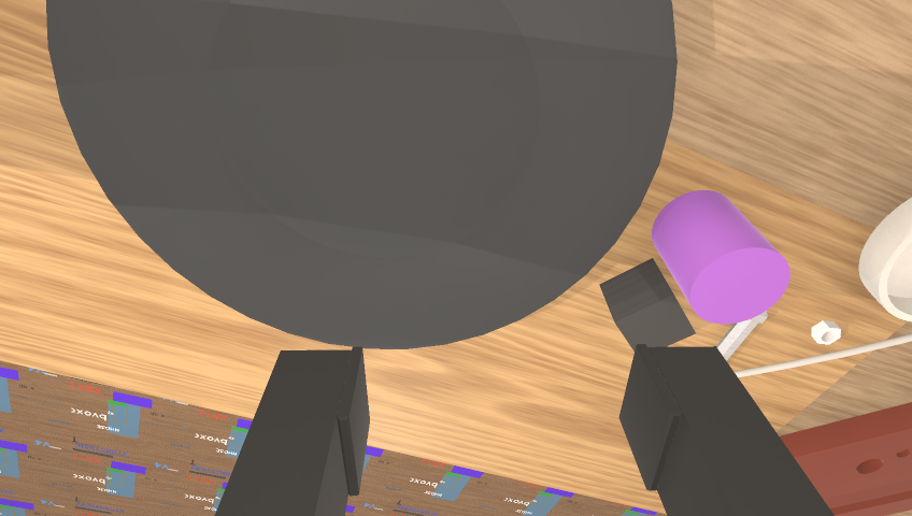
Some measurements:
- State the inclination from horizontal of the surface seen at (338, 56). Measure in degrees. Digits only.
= 0
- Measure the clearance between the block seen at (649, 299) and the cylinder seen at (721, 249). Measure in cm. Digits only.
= 0.5
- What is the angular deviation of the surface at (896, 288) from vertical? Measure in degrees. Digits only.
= 90
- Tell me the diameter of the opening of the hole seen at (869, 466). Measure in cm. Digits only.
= 1.8
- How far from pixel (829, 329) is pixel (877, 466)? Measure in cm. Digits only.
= 14.7
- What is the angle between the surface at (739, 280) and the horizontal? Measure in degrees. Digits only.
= 0
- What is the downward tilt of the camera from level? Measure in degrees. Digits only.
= 55
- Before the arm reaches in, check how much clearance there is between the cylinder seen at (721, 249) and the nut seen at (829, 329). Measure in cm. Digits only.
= 9.5
